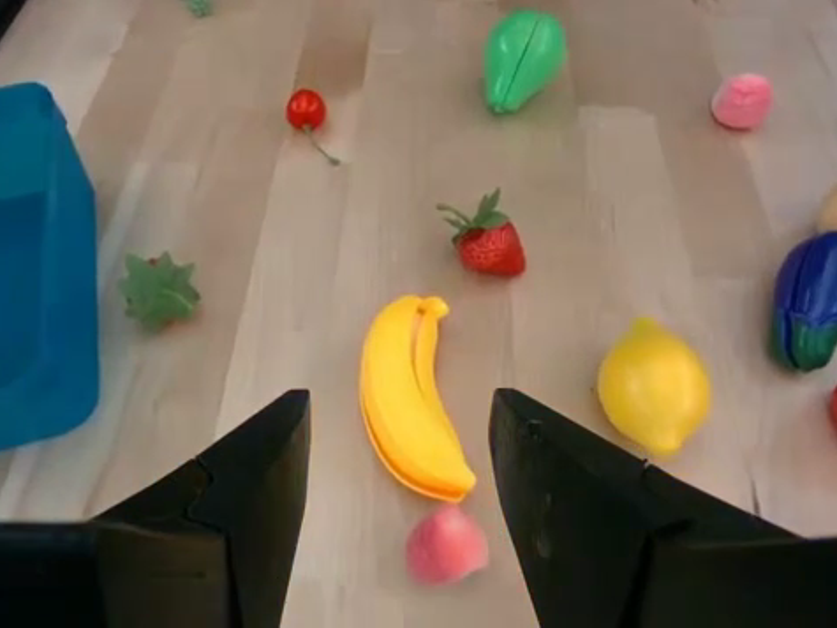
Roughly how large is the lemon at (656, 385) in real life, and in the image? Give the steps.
Actual span ≈ 4.5 cm
Edges: (617, 429), (690, 348)
Span in pixels = √((690 - 617)² + (429 - 348)²) = 109 px
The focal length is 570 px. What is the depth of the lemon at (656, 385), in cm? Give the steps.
Depth = focal length × actual span / span in pixels = 570 × 4.5 / 109 = 23.5 cm
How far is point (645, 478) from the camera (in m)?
0.07
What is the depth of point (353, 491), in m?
0.25
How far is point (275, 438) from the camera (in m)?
0.08
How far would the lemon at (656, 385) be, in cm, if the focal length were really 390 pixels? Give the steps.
Depth = focal length × actual span / span in pixels = 390 × 4.5 / 109 = 16.1 cm
